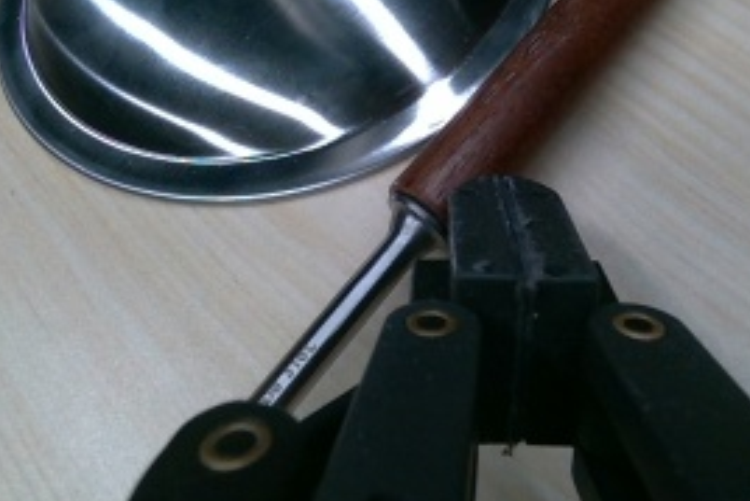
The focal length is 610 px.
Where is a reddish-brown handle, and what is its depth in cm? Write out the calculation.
Pixel: (507, 118)
Endpoints: (557, 4), (610, 51)
Apparent span = √((610 - 557)² + (51 - 4)²) = 71 px
Actual span ≈ 1.5 cm
Distance from the camera = focal length × actual span / apparent span = 610 × 1.5 / 71 = 12.9 cm
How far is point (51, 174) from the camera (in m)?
0.14
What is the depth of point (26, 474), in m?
0.11
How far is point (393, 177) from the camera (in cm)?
13.1
